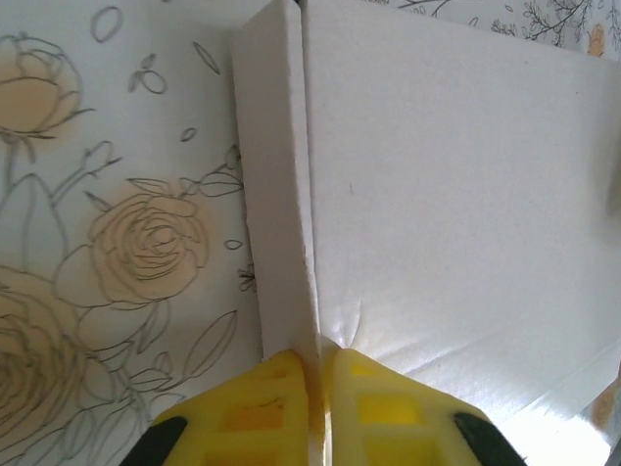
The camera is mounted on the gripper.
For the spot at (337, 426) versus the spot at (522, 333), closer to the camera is the spot at (337, 426).
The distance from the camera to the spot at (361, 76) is 9 cm.
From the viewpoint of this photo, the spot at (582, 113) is 16 cm away.
